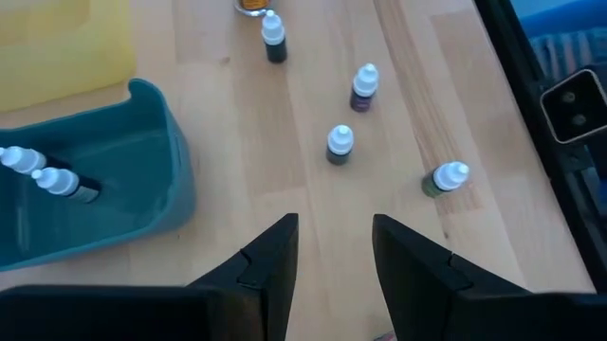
> distance camera the point at (7, 205)
Answer in cm. Roughly is fine.
23 cm
> distance camera the point at (306, 199)
Answer in cm. Roughly is fine.
24 cm
> distance camera the point at (533, 63)
Answer in cm. Roughly is fine.
26 cm
